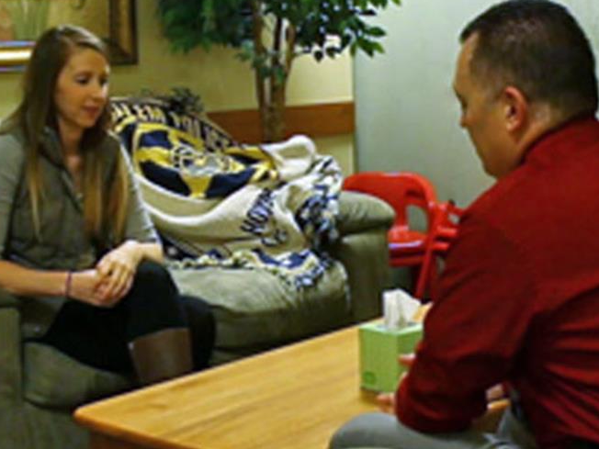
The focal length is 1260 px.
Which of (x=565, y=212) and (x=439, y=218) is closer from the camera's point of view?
(x=565, y=212)

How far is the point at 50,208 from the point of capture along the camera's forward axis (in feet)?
9.81

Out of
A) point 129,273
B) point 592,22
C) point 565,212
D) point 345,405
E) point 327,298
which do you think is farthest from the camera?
point 592,22

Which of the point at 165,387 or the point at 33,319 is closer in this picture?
the point at 165,387

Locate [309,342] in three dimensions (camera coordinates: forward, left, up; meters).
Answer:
(2.73, -0.02, -0.26)

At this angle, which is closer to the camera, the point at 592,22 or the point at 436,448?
the point at 436,448

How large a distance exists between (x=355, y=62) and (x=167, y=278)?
8.13ft

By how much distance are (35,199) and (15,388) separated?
1.45 feet

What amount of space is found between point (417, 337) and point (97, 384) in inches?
35.2

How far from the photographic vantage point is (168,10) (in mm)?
4240

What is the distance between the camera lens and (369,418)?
1.75 meters

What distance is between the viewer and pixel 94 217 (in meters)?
3.06

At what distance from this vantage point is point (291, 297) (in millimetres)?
3479

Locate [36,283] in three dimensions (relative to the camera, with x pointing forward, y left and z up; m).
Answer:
(2.90, 0.61, -0.14)

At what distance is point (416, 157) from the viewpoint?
16.8ft

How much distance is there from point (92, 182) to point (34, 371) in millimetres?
475

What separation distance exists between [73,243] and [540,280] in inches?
67.9

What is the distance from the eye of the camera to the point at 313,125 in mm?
4961

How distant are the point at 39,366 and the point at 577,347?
66.3 inches

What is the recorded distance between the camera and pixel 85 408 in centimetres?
223

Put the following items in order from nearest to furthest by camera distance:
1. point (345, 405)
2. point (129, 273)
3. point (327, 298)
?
1. point (345, 405)
2. point (129, 273)
3. point (327, 298)

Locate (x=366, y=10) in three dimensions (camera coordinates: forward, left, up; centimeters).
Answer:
(438, -23, 75)

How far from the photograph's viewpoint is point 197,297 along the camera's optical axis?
3250 mm
